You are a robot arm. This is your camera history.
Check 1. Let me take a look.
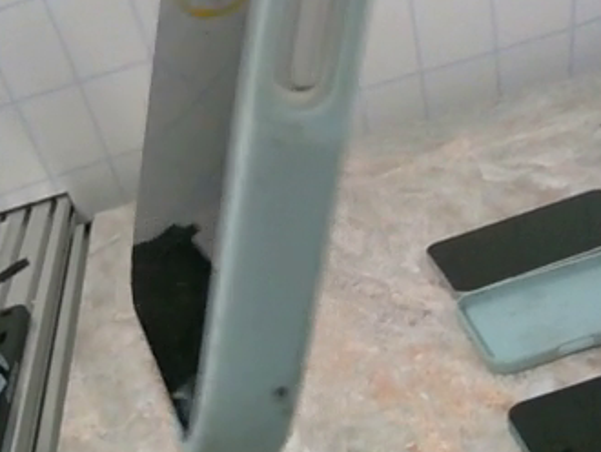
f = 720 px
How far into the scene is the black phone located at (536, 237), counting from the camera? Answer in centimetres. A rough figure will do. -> 52 cm.
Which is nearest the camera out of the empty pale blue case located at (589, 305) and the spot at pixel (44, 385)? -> The empty pale blue case located at (589, 305).
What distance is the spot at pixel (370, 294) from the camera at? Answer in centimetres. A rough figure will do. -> 52 cm.
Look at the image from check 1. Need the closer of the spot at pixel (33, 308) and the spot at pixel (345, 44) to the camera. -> The spot at pixel (345, 44).
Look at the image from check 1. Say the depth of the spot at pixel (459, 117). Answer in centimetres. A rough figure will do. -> 73 cm.
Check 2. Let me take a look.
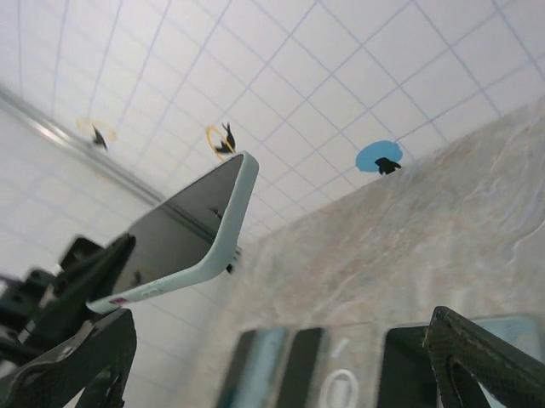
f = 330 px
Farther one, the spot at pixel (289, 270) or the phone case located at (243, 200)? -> The spot at pixel (289, 270).
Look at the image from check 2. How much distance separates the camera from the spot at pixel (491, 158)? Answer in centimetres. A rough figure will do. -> 41 cm.
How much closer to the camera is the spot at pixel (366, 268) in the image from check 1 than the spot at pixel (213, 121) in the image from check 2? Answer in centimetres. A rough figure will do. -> 11 cm.
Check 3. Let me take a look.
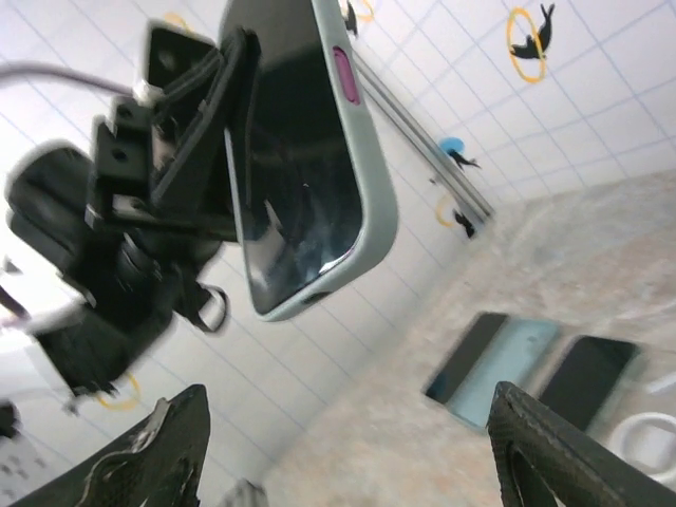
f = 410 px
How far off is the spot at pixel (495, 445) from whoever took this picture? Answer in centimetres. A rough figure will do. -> 9 cm.
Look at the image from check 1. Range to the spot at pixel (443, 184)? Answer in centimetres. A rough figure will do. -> 63 cm.
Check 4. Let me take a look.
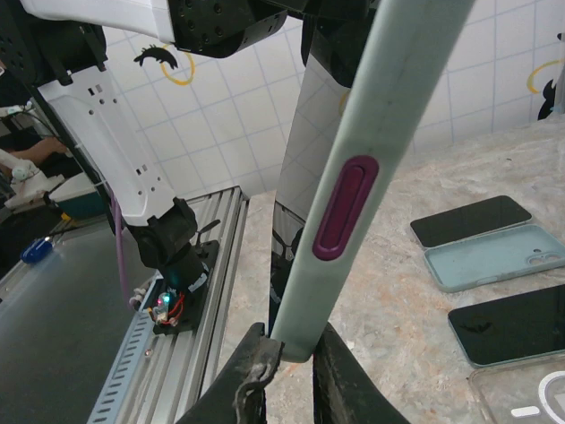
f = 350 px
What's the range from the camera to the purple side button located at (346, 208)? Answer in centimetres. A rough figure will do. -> 6 cm.
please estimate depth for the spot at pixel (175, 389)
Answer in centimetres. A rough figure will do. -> 41 cm.
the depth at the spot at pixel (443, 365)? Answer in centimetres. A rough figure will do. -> 34 cm.
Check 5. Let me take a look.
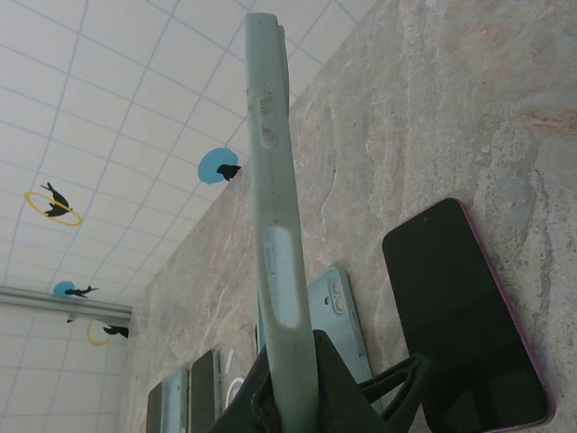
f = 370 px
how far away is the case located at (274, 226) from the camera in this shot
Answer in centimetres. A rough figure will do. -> 8 cm.
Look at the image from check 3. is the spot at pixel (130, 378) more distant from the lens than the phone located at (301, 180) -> Yes.
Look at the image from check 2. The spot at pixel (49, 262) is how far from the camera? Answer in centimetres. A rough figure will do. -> 75 cm.
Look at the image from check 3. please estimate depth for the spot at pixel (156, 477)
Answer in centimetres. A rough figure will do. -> 7 cm.
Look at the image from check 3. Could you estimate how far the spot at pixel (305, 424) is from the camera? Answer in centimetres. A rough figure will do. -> 81 cm.
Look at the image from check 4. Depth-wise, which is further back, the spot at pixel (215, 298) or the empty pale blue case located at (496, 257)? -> The spot at pixel (215, 298).
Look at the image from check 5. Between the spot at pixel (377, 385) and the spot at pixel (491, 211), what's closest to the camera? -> The spot at pixel (377, 385).
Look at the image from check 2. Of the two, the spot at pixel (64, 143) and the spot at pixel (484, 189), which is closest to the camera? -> The spot at pixel (484, 189).
